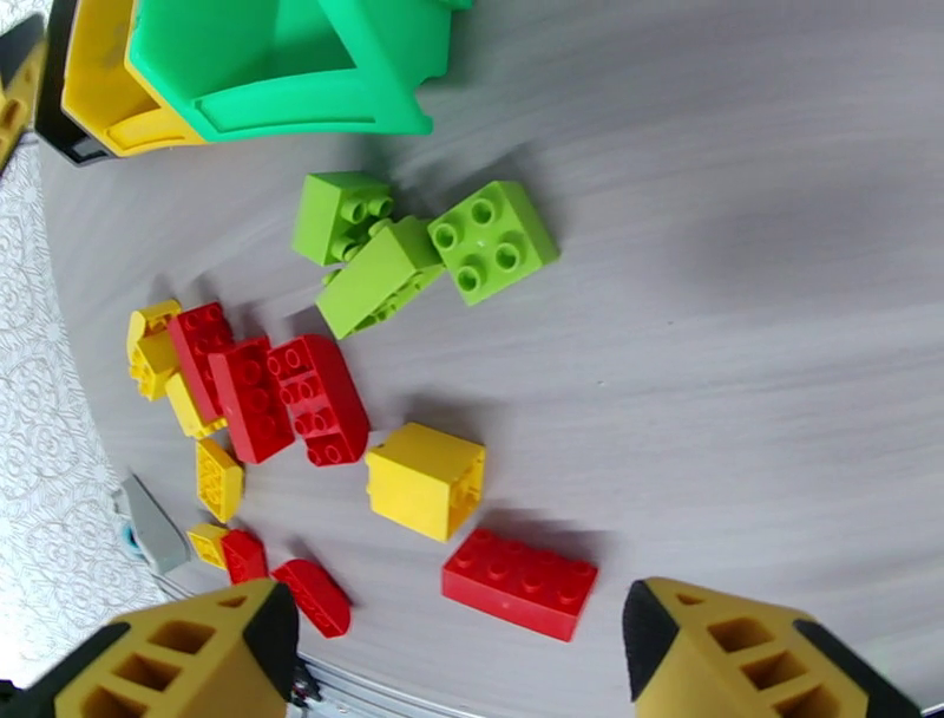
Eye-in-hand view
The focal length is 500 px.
Quick one: the light green lego seen at (493, 240) wider than 8.4 cm? Return a boolean.

false

Would the yellow lego seen at (424, 484) be narrow enough to fit between fingers spread 2 cm apart? Return a boolean.

false

Which direction on screen, down or up, brings the red lego seen at (536, 589) to the light green lego seen at (493, 240)?

up

camera frame: the location of the red lego seen at (536, 589) relative to the yellow lego seen at (424, 484), as left/right, up/down, forward/back distances?

right: 4.5 cm, down: 4.6 cm, back: 0.1 cm

